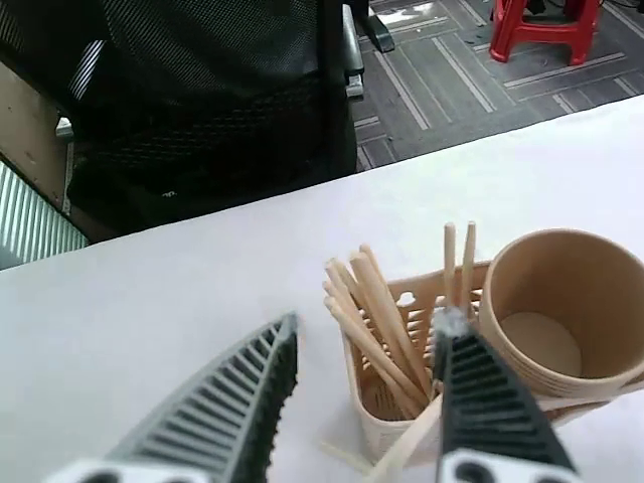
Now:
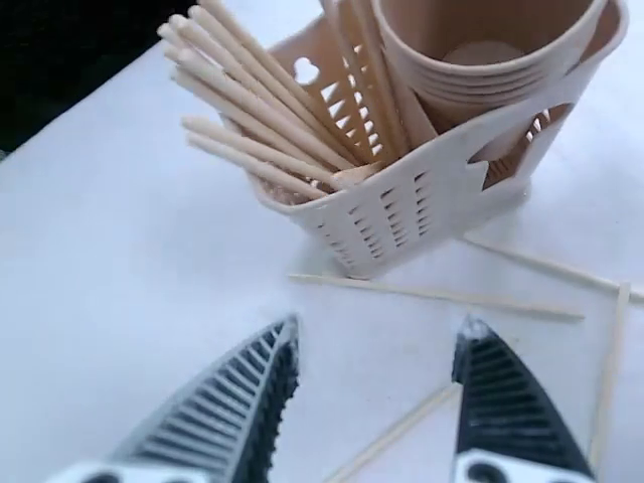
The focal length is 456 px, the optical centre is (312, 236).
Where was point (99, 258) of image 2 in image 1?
[132, 377]
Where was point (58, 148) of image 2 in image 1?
[134, 264]
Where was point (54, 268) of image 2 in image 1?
[87, 372]
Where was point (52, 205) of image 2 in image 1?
[109, 313]
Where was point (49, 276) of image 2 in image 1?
[79, 378]
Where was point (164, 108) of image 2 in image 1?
[238, 263]
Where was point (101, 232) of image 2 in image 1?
[143, 354]
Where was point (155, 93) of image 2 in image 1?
[235, 248]
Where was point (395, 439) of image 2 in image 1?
out of view
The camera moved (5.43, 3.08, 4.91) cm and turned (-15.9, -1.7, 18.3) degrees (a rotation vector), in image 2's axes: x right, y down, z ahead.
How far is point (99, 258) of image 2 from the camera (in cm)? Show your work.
Same point in image 1: (132, 377)
Lens distortion: small
Without the rotation = (132, 377) rotated by (15.9, 1.7, -18.3) degrees = (188, 291)
Parallax in x = 188 - 99 = 89 px
Pixels from centre = 188 - 312 = -124 px
Depth = (focal length * move right - pixels from centre * move ahead) / parallax = (456 * 5.43 - (-124) * 4.91) / 89 = (2476.08 - (-608.84)) / 89 = 3084.92 / 89 = 34.7 cm
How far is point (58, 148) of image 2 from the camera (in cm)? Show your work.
Same point in image 1: (134, 264)
Lens distortion: small
Without the rotation = (134, 264) rotated by (15.9, 1.7, -18.3) degrees = (146, 191)
Parallax in x = 146 - 58 = 88 px
Pixels from centre = 146 - 312 = -166 px
Depth = (focal length * move right - pixels from centre * move ahead) / parallax = (456 * 5.43 - (-166) * 4.91) / 88 = (2476.08 - (-815.06)) / 88 = 3291.14 / 88 = 37.4 cm
